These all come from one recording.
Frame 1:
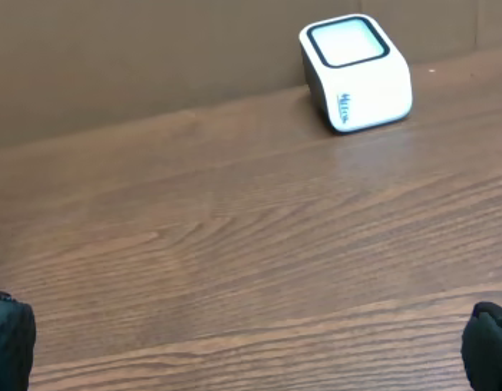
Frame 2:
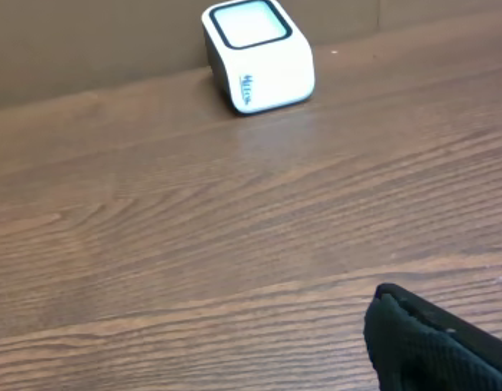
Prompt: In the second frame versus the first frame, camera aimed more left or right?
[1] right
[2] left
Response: 1

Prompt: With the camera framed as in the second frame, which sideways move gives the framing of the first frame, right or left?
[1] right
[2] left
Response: 2

